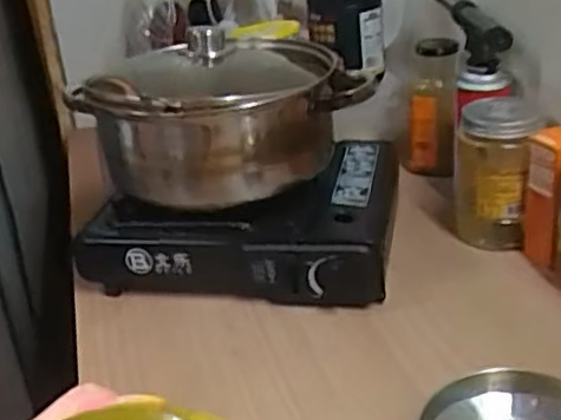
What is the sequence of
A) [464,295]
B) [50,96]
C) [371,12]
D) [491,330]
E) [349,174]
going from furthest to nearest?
[50,96] → [371,12] → [349,174] → [464,295] → [491,330]

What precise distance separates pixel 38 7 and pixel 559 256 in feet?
3.250

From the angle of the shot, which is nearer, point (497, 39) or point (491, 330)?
point (491, 330)

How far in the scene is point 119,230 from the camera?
0.796 meters

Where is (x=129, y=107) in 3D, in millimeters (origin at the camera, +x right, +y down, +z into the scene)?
(-141, -95, 691)

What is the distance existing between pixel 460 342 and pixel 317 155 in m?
0.228

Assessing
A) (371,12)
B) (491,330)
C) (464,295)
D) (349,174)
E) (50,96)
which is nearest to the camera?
(491,330)

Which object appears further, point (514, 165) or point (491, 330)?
point (514, 165)

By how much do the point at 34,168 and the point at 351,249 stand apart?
2.870ft

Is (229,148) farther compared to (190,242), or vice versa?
(190,242)

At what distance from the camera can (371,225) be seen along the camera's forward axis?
0.770 metres

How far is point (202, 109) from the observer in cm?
67.7

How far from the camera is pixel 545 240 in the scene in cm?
78.2

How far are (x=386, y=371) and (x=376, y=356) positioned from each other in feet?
0.082

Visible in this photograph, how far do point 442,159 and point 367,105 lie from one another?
0.160 m

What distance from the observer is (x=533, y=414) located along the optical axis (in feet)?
1.929

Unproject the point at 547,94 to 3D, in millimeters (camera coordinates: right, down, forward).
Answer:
(305, -131, 843)

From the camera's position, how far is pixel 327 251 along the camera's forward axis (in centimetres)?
72.7

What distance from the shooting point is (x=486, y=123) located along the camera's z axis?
794 mm

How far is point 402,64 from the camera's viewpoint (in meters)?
1.093

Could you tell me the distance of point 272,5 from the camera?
1.206 m

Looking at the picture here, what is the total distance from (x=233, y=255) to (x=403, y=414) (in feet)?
0.805

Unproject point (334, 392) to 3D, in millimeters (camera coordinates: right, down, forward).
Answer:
(48, 162, 658)
